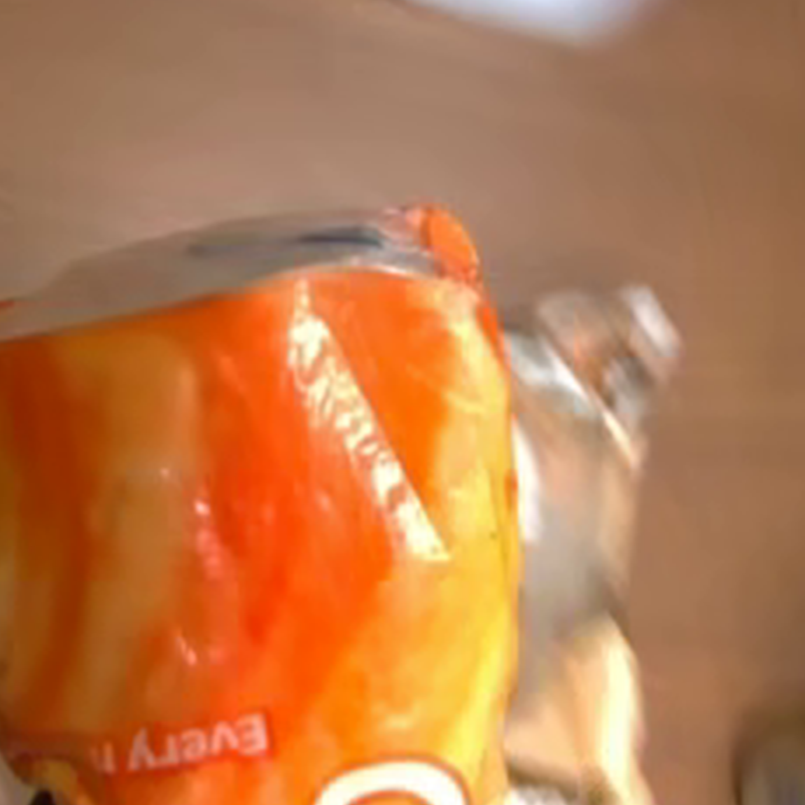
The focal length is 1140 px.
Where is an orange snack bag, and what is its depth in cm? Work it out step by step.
Pixel: (162, 516)
Edges: (23, 778), (508, 440)
Apparent span = sqrt((508 - 23)^2 + (778 - 440)^2) = 591 px
True span: about 3.8 cm
Distance from the camera = focal length * true span / apparent span = 1140 * 3.8 / 591 = 7.3 cm
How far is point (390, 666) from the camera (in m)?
0.068
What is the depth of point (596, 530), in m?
0.411
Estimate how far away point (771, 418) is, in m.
0.440
